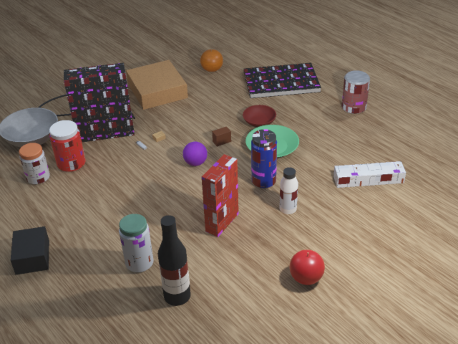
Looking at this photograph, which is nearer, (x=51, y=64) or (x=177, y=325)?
(x=177, y=325)

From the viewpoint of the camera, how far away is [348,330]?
4.527 feet

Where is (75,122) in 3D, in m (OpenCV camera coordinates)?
(-0.431, -0.140, 1.852)

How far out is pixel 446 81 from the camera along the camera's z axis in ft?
6.853

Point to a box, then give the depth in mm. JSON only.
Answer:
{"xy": [99, 101], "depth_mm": 1824}

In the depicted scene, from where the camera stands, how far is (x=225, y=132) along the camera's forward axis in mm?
1852

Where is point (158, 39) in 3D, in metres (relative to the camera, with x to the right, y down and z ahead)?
(-0.251, -0.470, 2.348)

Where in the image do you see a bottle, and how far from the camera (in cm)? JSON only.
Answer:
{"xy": [173, 264], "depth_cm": 135.6}

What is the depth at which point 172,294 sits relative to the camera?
55.77 inches

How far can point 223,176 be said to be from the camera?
1510 mm

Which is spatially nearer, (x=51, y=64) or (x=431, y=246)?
(x=431, y=246)

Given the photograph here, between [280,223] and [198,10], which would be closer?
[280,223]

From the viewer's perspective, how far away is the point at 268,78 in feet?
6.898

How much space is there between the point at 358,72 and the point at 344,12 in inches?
24.05

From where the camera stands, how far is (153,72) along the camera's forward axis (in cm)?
208.4

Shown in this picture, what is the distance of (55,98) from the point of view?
2073 mm

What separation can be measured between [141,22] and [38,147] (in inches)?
35.24

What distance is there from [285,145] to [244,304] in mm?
566

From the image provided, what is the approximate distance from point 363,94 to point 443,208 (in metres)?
0.442
